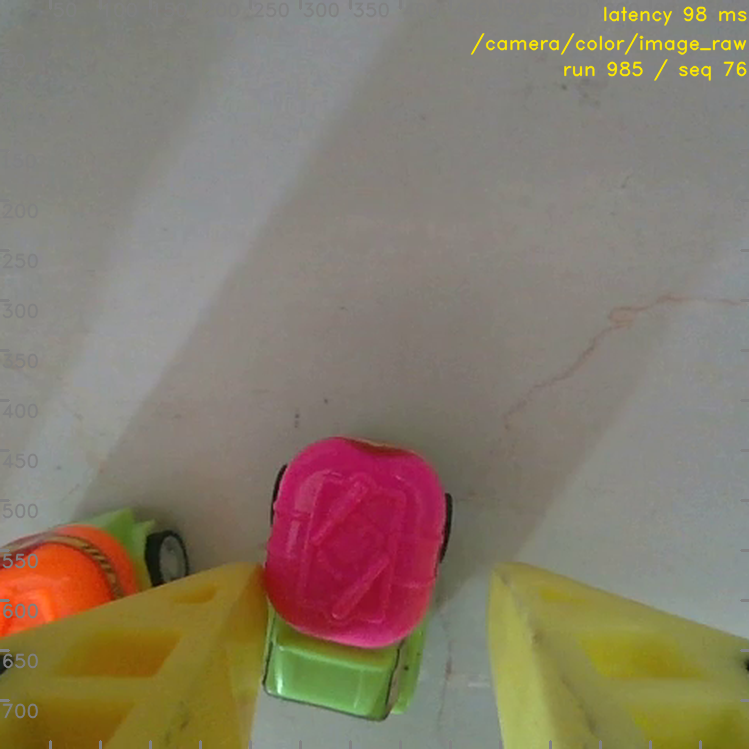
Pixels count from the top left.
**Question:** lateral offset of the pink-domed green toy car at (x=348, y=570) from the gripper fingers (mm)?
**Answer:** 4 mm left

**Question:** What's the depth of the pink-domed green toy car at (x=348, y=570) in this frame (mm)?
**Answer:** 84 mm

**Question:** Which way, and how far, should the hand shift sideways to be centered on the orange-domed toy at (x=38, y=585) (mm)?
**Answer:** 50 mm left

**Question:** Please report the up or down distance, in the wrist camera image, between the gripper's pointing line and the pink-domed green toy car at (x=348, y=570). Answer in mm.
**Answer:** 10 mm up

